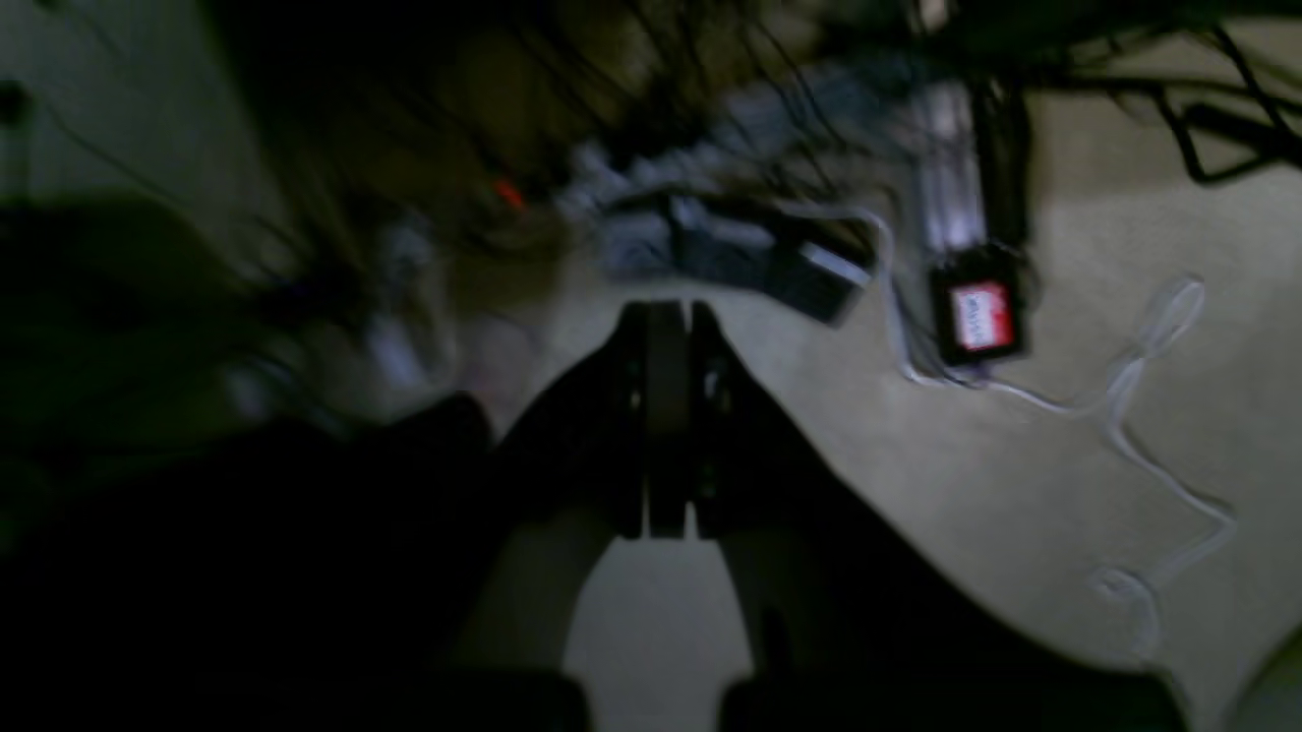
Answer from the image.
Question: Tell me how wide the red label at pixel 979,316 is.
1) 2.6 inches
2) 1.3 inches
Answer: 1

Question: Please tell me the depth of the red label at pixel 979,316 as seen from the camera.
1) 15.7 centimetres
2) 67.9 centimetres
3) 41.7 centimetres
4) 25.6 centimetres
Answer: 2

